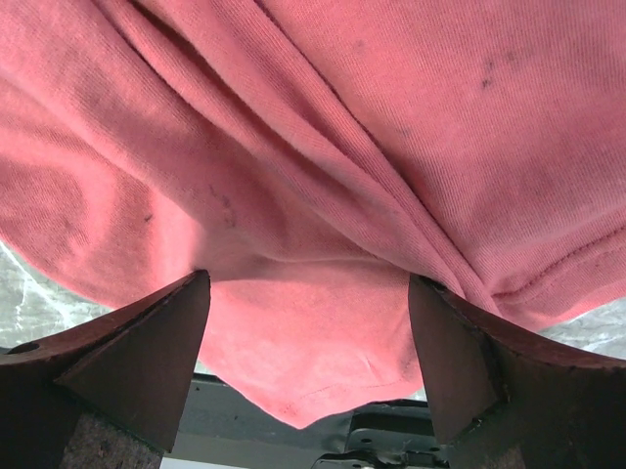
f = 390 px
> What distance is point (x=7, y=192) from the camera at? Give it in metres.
0.13
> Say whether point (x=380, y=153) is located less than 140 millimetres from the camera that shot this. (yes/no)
Yes.
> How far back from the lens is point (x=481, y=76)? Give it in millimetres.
99
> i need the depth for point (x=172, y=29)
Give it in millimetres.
94
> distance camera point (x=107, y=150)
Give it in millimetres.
106
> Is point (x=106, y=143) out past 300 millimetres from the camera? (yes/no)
No.
